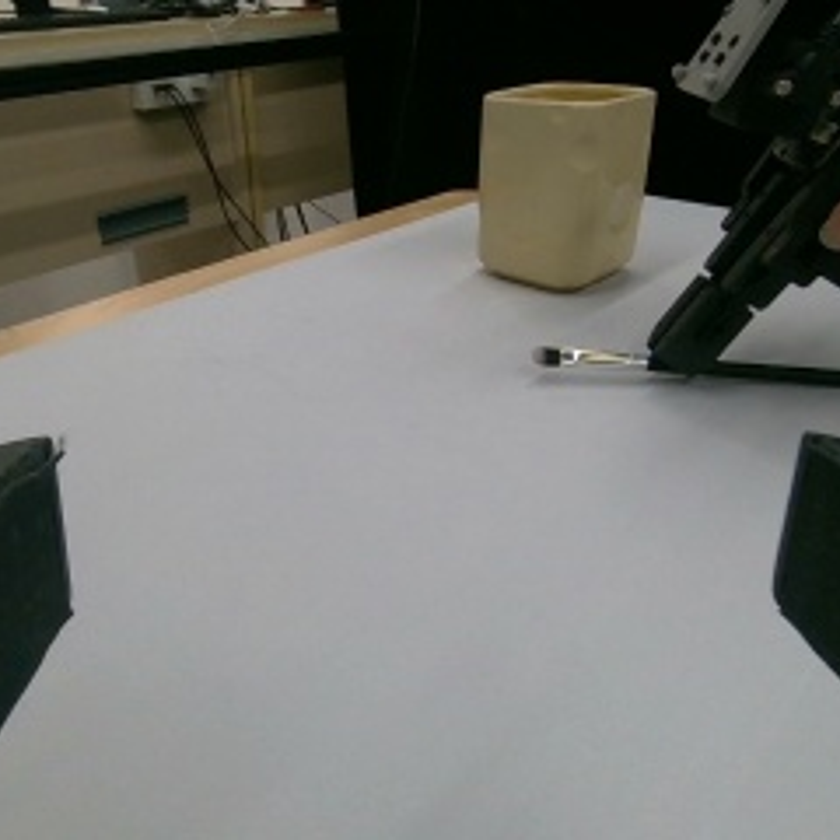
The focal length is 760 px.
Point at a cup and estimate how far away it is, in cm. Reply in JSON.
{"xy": [565, 131], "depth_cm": 41.6}
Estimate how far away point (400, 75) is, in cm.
142.6
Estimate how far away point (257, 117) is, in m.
1.63
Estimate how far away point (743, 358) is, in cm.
38.0
